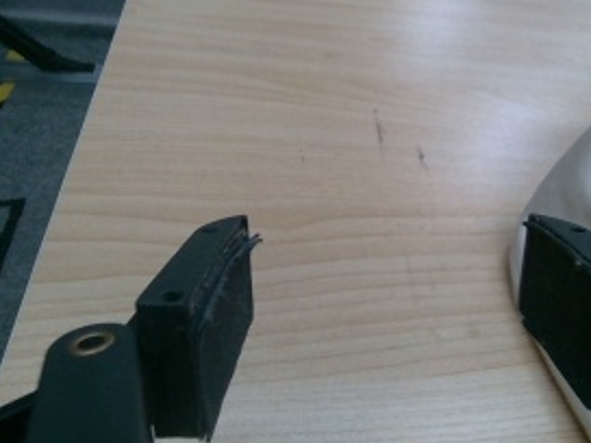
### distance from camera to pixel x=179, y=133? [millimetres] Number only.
241

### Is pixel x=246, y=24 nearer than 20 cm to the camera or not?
no

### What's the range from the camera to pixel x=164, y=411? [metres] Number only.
0.073

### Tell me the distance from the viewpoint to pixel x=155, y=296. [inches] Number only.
2.8

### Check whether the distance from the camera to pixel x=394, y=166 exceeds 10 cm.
yes

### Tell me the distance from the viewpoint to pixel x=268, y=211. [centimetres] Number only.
21.3

